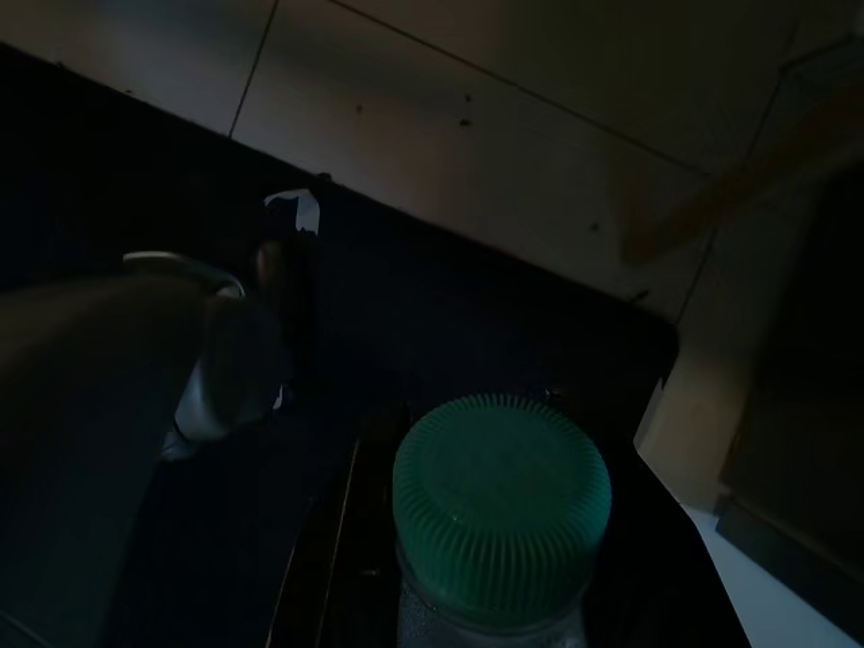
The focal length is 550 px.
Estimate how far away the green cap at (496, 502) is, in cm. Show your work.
Physical size ≈ 2.8 cm
Edge pixels: (461, 621), (528, 400)
Size in the image = √((528 - 461)² + (621 - 400)²) = 231 px
Depth = focal length · physical size / size in the image = 550 · 2.8 / 231 = 6.7 cm
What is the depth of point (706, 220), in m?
0.46
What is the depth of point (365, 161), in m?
0.61
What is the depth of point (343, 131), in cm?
60.3
